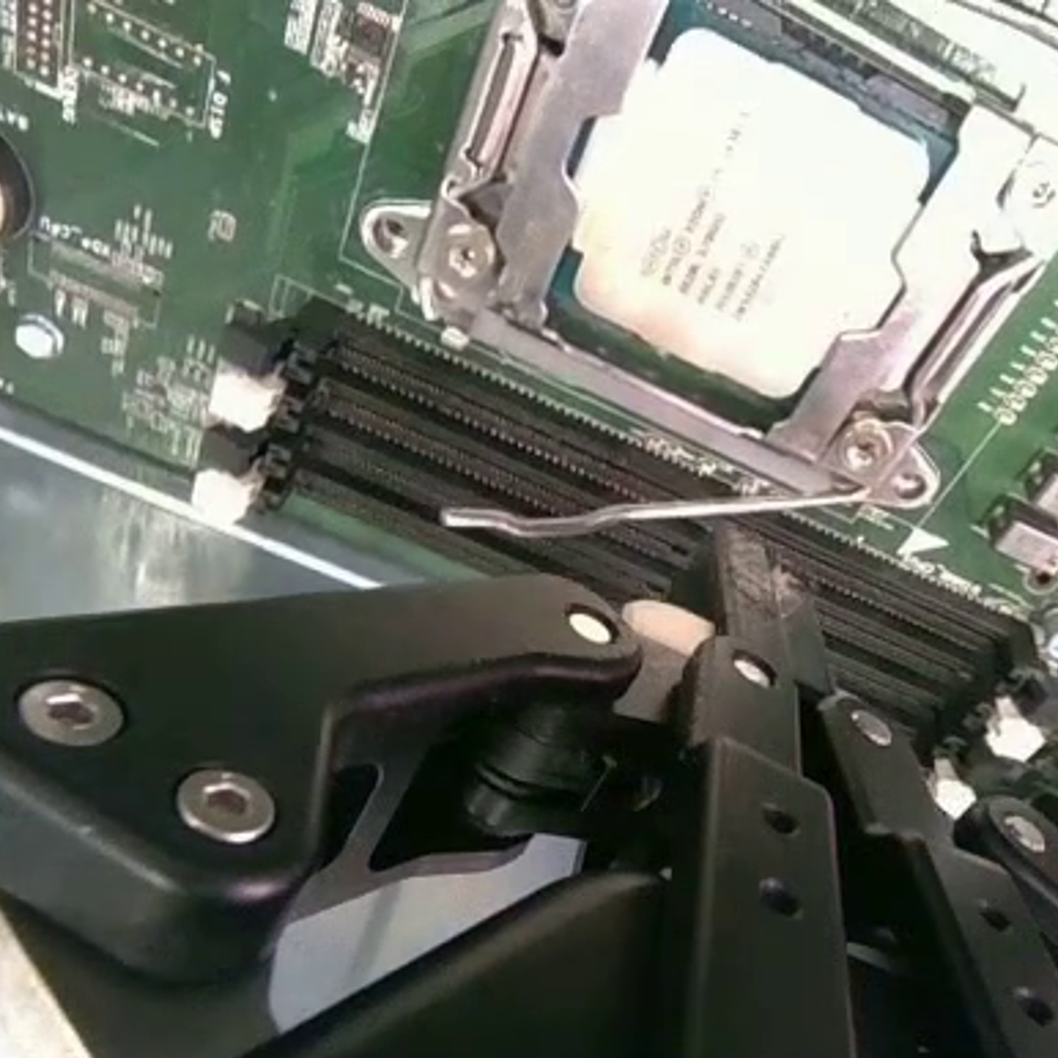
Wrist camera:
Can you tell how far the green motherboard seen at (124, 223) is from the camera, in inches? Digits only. 6.9
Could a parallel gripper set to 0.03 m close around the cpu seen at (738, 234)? Nope
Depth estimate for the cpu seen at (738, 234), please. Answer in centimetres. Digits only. 15.7
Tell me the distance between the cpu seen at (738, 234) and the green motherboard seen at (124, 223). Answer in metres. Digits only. 0.101
